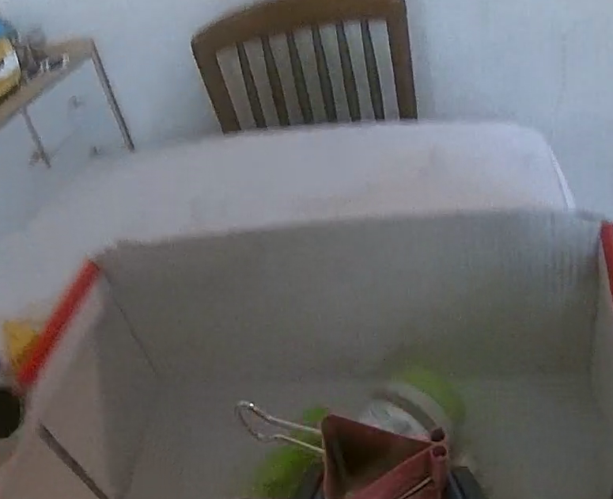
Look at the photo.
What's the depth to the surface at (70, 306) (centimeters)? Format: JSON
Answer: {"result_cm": 30.8}
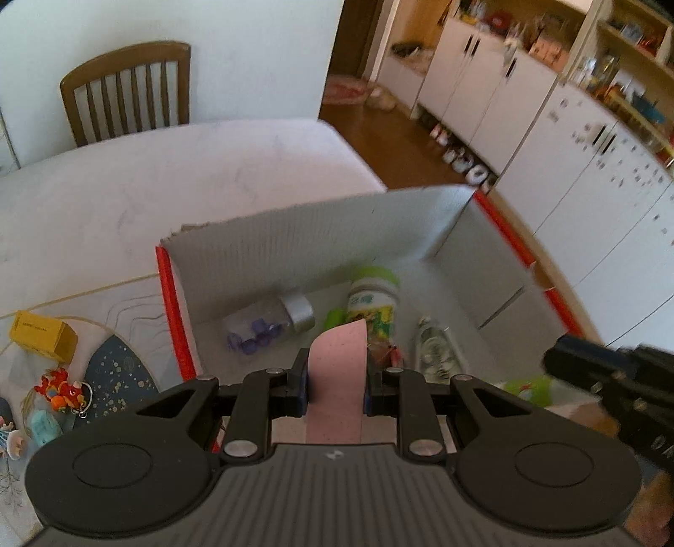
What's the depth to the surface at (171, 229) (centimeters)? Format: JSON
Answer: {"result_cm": 31.7}
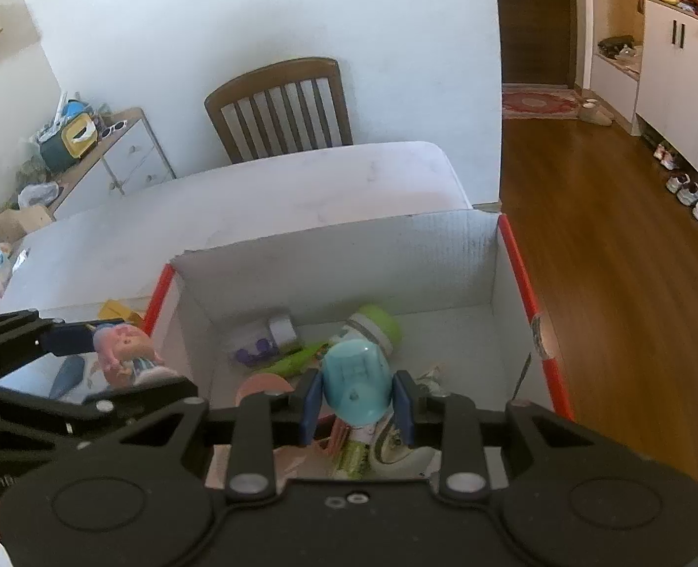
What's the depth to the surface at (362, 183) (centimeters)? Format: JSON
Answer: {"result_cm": 50.6}
